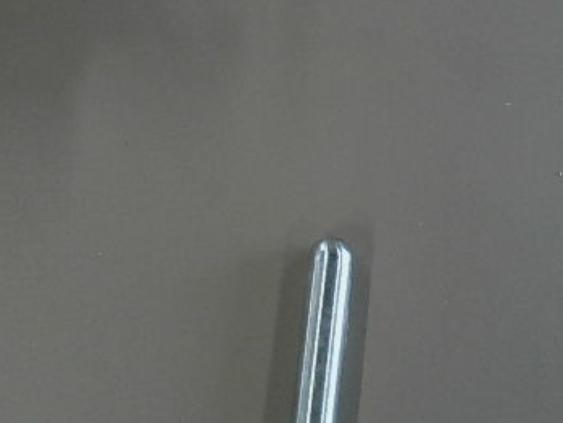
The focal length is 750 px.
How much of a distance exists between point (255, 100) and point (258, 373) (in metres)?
0.149

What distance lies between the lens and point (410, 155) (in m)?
0.415

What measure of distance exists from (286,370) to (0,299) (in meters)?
0.155

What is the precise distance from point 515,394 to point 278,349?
0.133m

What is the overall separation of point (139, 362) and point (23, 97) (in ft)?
0.512

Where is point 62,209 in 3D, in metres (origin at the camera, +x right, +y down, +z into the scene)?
(-0.117, -0.002, 0.421)

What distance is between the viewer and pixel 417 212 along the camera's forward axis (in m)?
0.413

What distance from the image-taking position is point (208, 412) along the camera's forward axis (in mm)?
413

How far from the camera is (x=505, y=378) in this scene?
1.334 feet

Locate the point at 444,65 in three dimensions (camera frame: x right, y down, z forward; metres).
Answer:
(0.092, -0.083, 0.416)

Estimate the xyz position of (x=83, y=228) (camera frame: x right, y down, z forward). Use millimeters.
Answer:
(-105, 9, 420)

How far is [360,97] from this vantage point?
417 mm

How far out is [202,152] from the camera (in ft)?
1.375

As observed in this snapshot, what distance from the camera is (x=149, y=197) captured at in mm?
419

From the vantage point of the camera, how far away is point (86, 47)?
0.425 m

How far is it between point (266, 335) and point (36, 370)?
0.122 metres

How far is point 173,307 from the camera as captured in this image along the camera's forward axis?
16.37 inches

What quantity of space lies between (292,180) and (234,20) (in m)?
0.095
